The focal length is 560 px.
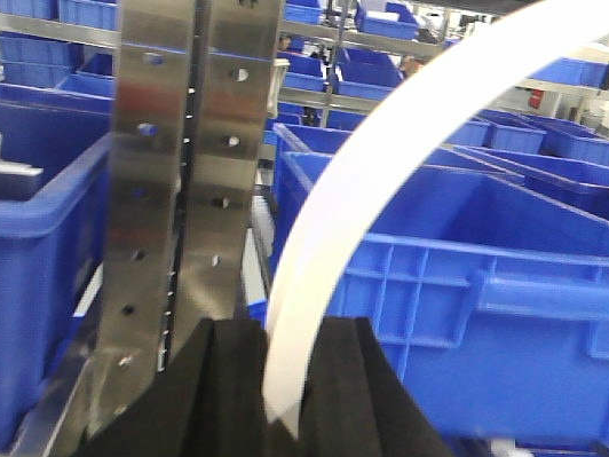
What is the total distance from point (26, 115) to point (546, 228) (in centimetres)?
66.4

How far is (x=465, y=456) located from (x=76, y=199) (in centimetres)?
38.4

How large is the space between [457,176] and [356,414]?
753mm

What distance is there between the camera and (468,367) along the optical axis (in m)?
0.467

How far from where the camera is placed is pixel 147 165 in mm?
394

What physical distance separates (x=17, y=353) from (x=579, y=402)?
434 millimetres

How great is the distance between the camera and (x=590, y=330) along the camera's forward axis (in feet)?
1.520

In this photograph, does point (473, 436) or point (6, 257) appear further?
point (473, 436)

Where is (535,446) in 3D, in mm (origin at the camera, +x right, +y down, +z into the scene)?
(198, 187, 518)

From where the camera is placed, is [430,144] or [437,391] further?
[437,391]

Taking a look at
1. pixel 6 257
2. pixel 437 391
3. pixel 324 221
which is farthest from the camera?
pixel 437 391

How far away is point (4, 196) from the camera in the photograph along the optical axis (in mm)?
363

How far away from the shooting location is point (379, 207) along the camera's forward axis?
101 mm

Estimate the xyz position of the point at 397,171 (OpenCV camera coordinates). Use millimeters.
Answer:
(16, -10, 100)

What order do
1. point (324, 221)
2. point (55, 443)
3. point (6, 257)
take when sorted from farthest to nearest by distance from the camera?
1. point (55, 443)
2. point (6, 257)
3. point (324, 221)

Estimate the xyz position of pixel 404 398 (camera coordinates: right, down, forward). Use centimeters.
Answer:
(1.5, 2.6, 9.0)

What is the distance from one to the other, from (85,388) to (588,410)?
41.1cm

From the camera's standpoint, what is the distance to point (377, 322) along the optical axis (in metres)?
0.432

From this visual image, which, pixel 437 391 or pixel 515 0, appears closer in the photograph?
pixel 437 391

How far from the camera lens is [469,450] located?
508mm

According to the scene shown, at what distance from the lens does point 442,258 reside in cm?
42.0

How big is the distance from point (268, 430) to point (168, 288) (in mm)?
359

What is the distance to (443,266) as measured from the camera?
0.426 m
